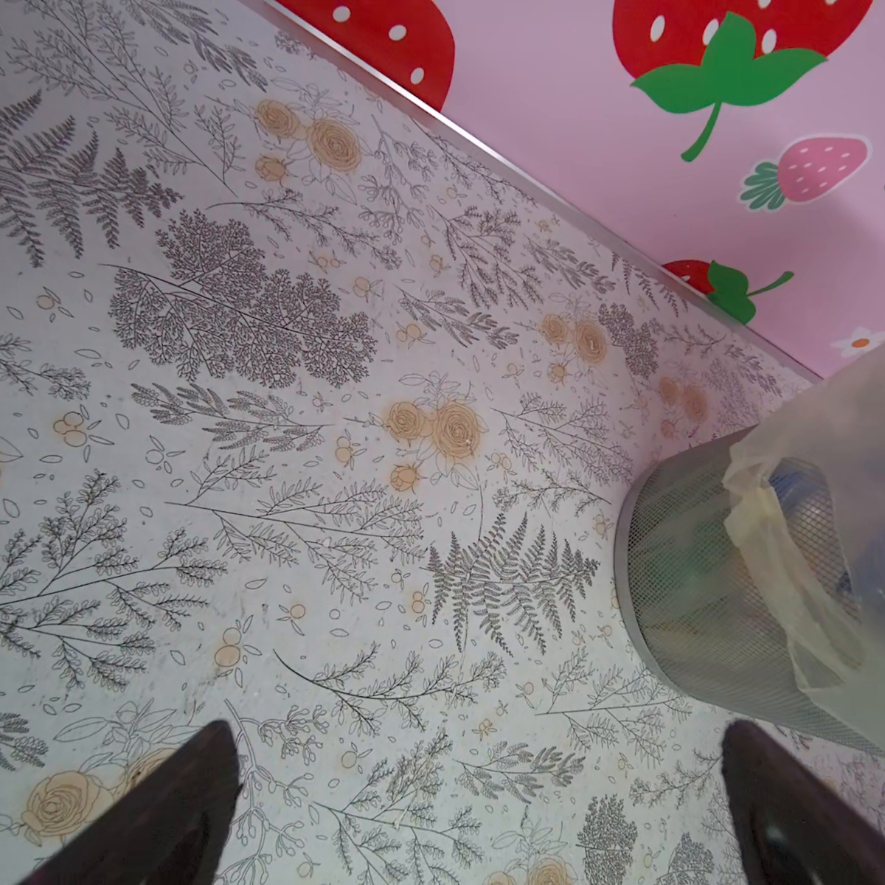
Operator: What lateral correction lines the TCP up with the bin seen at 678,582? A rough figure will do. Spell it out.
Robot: Fourteen centimetres right.
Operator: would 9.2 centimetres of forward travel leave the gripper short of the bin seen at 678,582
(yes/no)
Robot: Yes.
